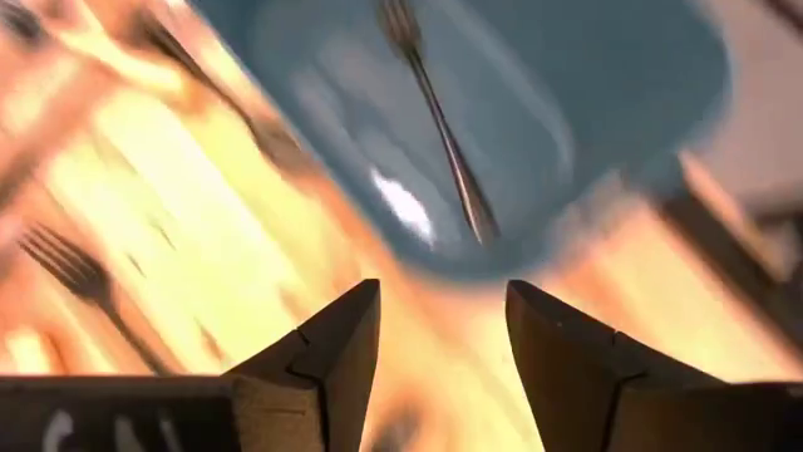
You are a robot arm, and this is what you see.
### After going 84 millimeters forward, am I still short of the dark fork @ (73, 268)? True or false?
True

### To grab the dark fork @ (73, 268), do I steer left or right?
Left

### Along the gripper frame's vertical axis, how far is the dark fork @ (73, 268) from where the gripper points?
Down by 65 millimeters

